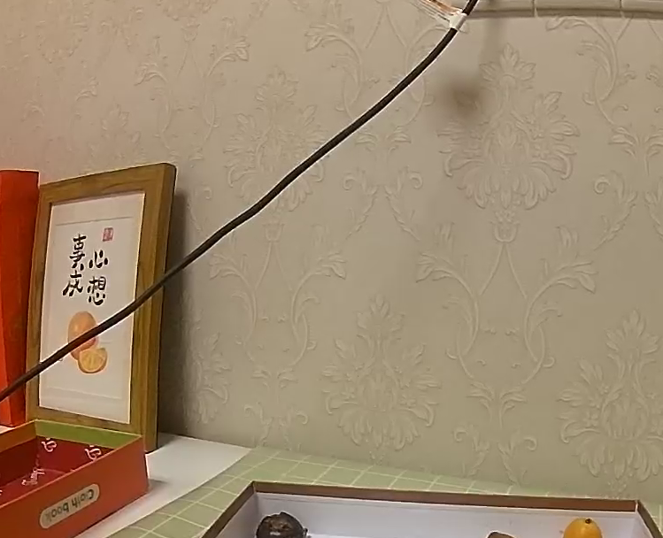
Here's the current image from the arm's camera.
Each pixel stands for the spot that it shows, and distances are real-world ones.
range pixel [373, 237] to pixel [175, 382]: 335 mm
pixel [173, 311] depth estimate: 842 mm
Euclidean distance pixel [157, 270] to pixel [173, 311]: 83 mm
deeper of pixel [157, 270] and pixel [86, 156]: Pixel [86, 156]
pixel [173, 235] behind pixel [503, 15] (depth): 198 mm
